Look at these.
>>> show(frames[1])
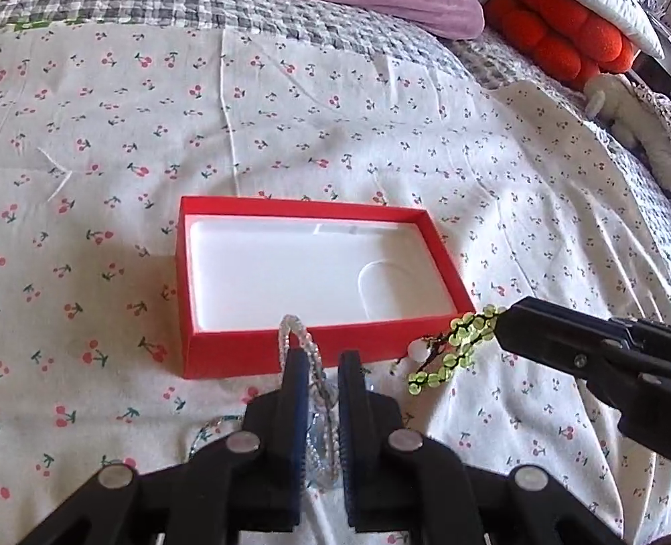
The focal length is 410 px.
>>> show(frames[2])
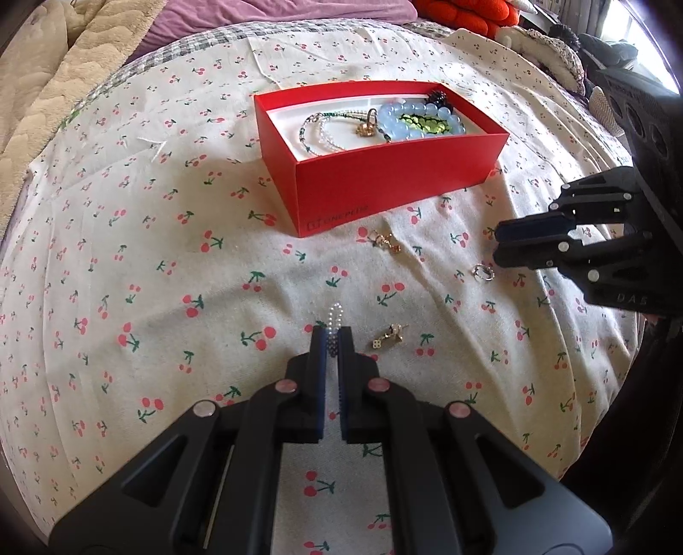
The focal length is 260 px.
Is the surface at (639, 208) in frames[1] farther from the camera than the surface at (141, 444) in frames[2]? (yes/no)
Yes.
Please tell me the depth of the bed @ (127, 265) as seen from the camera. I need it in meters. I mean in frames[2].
0.14
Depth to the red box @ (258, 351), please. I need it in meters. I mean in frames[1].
0.21
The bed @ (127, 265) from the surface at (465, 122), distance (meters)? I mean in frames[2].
0.29
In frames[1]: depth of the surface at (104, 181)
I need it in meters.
0.27
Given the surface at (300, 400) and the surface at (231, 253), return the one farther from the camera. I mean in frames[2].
surface at (231, 253)
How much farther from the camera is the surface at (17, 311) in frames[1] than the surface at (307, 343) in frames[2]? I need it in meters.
0.06
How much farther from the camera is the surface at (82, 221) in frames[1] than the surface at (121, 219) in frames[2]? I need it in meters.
0.09
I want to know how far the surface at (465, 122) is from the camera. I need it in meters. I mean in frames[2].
0.18
